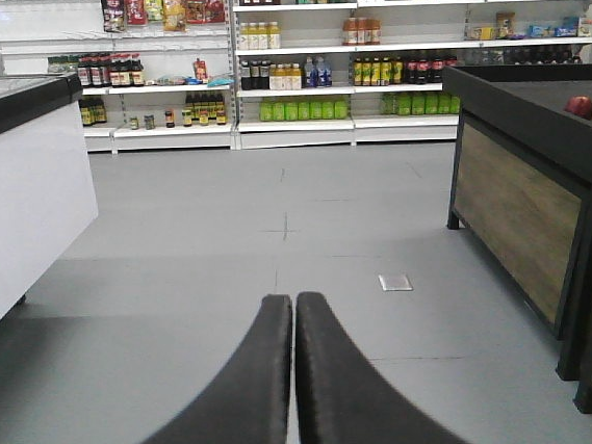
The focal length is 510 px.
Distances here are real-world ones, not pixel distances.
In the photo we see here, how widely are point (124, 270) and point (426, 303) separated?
4.086 ft

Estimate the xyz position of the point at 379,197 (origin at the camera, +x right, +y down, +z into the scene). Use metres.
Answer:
(0.470, -0.142, 2.925)

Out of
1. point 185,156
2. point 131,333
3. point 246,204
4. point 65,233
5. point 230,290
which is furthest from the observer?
point 185,156

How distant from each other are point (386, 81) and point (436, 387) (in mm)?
2900

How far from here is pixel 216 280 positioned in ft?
6.910

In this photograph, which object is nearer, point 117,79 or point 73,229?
point 73,229

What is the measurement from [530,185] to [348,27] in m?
2.608

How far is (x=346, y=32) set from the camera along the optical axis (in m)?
3.879

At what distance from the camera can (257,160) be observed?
12.042ft

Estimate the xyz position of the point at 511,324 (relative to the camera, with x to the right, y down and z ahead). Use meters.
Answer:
(0.724, 0.347, 1.771)

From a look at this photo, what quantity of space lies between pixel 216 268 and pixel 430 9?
9.500 feet

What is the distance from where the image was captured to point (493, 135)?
1889 millimetres

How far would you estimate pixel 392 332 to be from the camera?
1754 mm

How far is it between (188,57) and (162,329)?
2868mm

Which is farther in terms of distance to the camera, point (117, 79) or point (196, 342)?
point (117, 79)

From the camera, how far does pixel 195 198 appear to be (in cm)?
301.3

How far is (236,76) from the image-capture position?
161.46 inches

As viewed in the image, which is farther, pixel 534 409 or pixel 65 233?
pixel 65 233

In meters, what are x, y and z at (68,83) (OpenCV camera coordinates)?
(-0.737, -0.448, 1.650)

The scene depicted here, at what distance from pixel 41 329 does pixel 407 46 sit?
3126mm

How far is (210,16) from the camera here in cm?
395.0

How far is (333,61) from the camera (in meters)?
4.112

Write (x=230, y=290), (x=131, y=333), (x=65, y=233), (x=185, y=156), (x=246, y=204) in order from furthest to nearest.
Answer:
(x=185, y=156)
(x=246, y=204)
(x=230, y=290)
(x=131, y=333)
(x=65, y=233)
